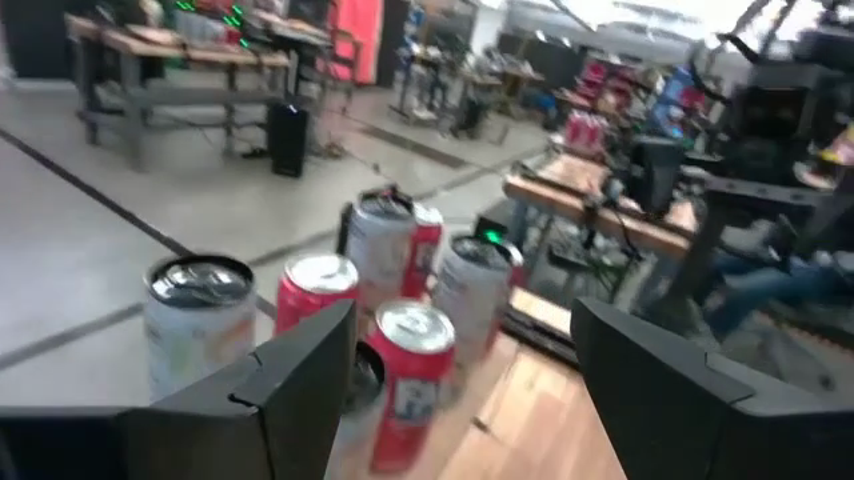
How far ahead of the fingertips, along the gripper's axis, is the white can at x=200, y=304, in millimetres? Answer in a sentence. For the fingertips to be even with the white can at x=200, y=304, the arm must advance 100 mm.
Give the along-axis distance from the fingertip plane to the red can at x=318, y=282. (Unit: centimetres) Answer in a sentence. For the fingertips to be even with the red can at x=318, y=282, the arm must advance 19.4 cm.
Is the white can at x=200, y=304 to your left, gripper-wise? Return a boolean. true
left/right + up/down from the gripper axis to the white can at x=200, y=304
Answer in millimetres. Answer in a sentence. The gripper should go 128 mm to the left and 50 mm down.
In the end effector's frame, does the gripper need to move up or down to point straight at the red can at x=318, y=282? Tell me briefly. Go down.
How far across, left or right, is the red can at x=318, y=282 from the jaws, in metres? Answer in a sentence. In the left-right direction, the red can at x=318, y=282 is displaced from the claw by 0.093 m to the left.
